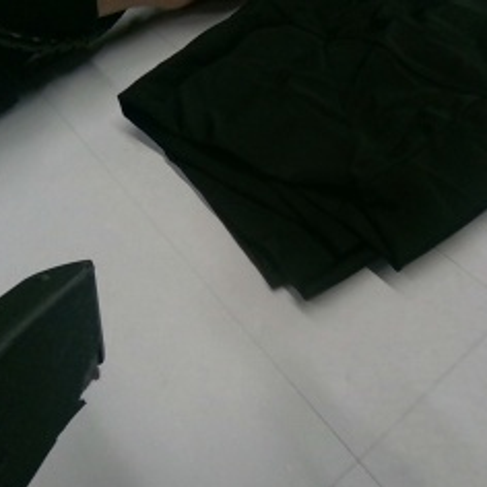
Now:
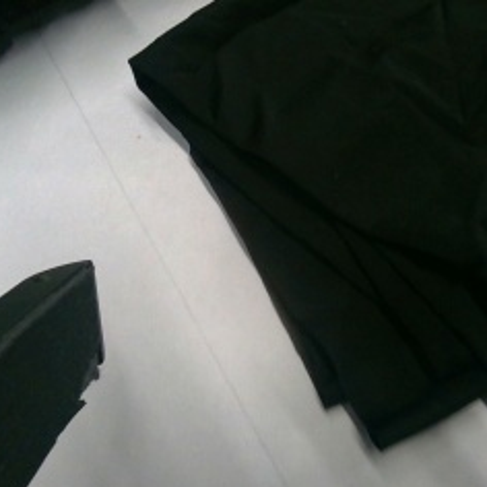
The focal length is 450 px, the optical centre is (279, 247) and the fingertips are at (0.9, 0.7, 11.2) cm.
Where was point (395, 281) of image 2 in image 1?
[308, 206]
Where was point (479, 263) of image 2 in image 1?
[354, 181]
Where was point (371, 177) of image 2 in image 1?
[287, 150]
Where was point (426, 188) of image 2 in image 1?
[322, 152]
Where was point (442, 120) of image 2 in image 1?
[330, 114]
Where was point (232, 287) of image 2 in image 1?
[203, 231]
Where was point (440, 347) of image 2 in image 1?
[338, 237]
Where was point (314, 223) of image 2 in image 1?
[254, 182]
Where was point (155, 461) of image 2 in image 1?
[163, 339]
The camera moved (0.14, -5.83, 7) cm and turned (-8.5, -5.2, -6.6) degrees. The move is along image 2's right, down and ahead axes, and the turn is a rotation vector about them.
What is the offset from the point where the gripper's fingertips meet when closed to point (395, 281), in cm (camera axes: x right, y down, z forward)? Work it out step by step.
Match in image 1: (308, 206)
Lens distortion: small
Corrected for the turn = (308, 206) rotated by (8.5, 5.2, 6.6) degrees = (359, 143)
Disparity in y = 143 − 281 = -138 px
Pixels from centre = 143 − 247 = -104 px
Depth = (focal length × move down − pixels from centre × move ahead) ÷ disparity = (450 × (-5.83) − (-104) × 7) ÷ (-138) = (-2623.5 − (-728)) ÷ (-138) = -1895.5 ÷ (-138) = 13.7 cm
Right of the camera = (x − centre x) × depth ÷ focal length = (395 − 279) × 13.7 ÷ 450 = 3.5 cm
Down from the camera = (y − centre y) × depth ÷ focal length = (281 − 247) × 13.7 ÷ 450 = 1.0 cm
From the fingertips = (right, down, depth) − fingertips = (3.5, 1.0, 13.7) − (0.9, 0.7, 11.2) = (2.6, 0.3, 2.5) cm
Would the fingertips close on that exact spot? no
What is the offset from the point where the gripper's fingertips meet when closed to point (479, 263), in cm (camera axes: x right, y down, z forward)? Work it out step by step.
Match in image 1: (354, 181)
Lens distortion: small
Corrected for the turn = (354, 181) rotated by (8.5, 5.2, 6.6) degrees = (411, 121)
Disparity in y = 121 − 263 = -142 px
Pixels from centre = 121 − 247 = -126 px
Depth = (focal length × move down − pixels from centre × move ahead) ÷ disparity = (450 × (-5.83) − (-126) × 7) ÷ (-142) = (-2623.5 − (-882)) ÷ (-142) = -1741.5 ÷ (-142) = 12.3 cm
Right of the camera = (x − centre x) × depth ÷ focal length = (479 − 279) × 12.3 ÷ 450 = 5.5 cm
Down from the camera = (y − centre y) × depth ÷ focal length = (263 − 247) × 12.3 ÷ 450 = 0.4 cm
From the fingertips = (right, down, depth) − fingertips = (5.5, 0.4, 12.3) − (0.9, 0.7, 11.2) = (4.6, -0.3, 1.1) cm
Would the fingertips close on that exact spot? maybe
